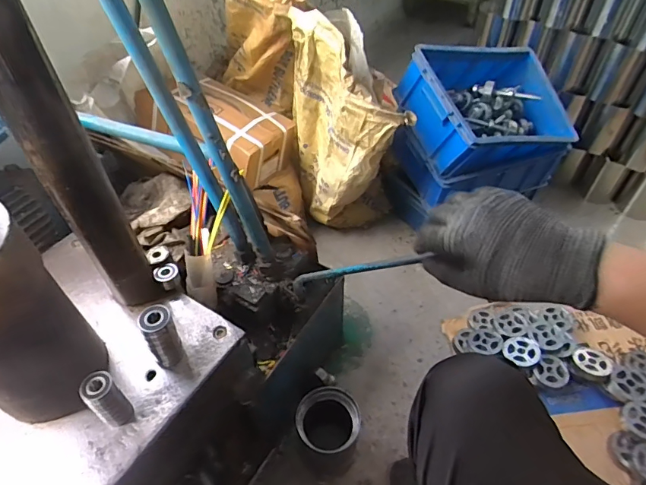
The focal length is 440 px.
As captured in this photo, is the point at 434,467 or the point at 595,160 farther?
the point at 595,160

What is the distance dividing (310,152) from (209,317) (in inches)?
27.06

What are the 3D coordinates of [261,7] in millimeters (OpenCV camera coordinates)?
(-153, -580, 1076)

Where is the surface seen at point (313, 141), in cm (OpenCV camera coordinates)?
(-2.6, -27.3, 118.3)

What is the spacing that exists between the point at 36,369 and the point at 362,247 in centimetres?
101.2

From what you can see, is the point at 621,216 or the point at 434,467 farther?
the point at 621,216

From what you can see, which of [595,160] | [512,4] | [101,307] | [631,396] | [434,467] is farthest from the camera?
[595,160]

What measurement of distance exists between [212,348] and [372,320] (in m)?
0.630

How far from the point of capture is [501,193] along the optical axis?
1.306 feet

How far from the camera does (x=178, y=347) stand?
59.5cm

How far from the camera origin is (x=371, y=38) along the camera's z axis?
246.1 centimetres

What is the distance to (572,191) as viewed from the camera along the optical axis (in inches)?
61.32

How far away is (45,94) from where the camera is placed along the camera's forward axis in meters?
0.422

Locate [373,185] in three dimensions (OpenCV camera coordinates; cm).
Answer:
(16.2, -18.1, 139.4)

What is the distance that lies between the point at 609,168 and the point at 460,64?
68.8cm

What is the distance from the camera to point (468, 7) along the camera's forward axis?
2.411 metres

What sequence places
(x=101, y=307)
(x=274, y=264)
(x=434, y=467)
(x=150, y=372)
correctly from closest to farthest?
(x=434, y=467) → (x=150, y=372) → (x=101, y=307) → (x=274, y=264)

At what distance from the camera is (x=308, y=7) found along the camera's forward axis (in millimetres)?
1045

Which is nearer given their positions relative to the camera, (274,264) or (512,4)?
(274,264)

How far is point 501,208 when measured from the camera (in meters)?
0.380

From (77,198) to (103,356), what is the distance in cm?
22.7

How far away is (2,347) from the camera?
16.90 inches
